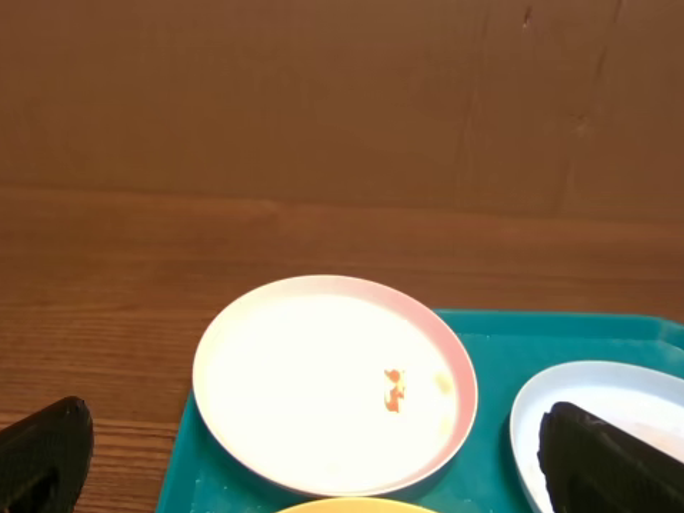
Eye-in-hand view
**Question:** Where should a text box go to avoid covering the cyan plate at (x=639, y=407), right or left?
(A) left (B) right
**Answer:** A

**Question:** Which side of the cyan plate at (x=639, y=407) would you tap to send it toward the middle of the picture, right or left?
(A) left (B) right
**Answer:** B

